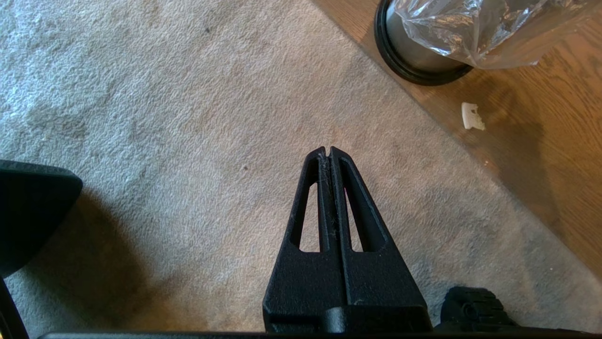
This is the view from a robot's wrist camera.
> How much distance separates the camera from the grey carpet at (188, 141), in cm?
Depth: 61.7 centimetres.
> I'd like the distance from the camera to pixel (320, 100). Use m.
Depth: 0.619 metres.
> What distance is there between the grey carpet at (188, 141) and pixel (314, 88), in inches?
10.8 inches
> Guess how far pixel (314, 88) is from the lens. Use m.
0.618 metres.
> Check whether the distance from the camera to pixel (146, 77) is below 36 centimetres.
nope
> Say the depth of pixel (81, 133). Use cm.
Roughly 61.5 centimetres from the viewpoint.
